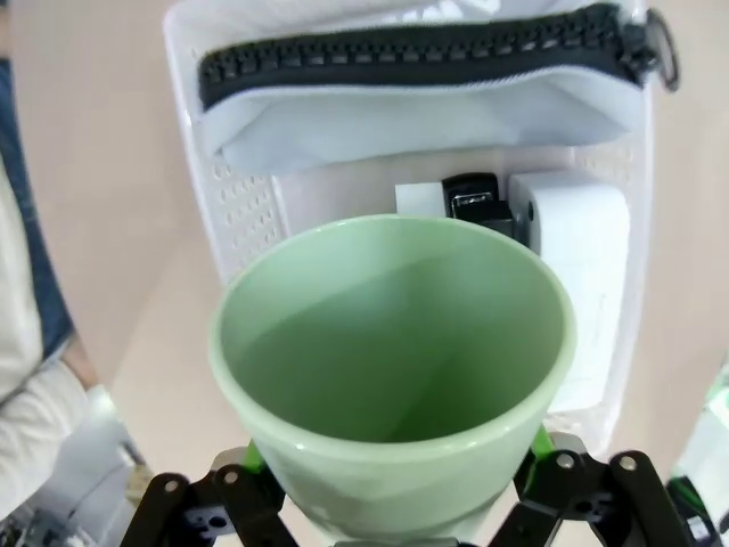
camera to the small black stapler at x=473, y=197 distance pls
~22.1 centimetres
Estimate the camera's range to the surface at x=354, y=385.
~14.9 centimetres
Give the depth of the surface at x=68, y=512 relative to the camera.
~206.4 centimetres
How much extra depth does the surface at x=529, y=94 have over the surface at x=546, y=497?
~5.4 centimetres
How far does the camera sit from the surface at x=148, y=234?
~27.2 centimetres
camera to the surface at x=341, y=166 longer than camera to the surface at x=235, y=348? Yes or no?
Yes
